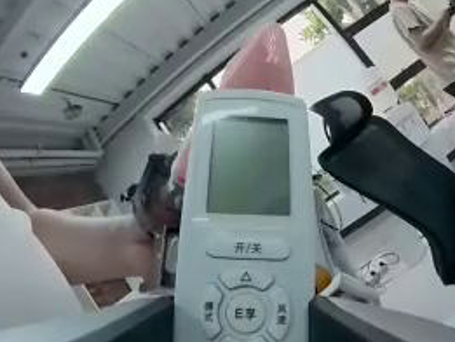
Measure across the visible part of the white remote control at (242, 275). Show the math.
Physical size ≈ 5.0 cm
Edge pixels: (176, 270), (314, 281)
Size in pixels = sqrt((314 - 176)^2 + (281 - 270)^2) = 138 px
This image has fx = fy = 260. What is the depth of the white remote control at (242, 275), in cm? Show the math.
Depth = focal length * physical size / size in pixels = 260 * 5.0 / 138 = 9.4 cm
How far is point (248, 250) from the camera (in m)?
0.091
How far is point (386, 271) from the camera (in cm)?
167.6
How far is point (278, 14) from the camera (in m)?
3.144
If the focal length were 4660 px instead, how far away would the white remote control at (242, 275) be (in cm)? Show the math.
Depth = focal length * physical size / size in pixels = 4660 * 5.0 / 138 = 168.8 cm
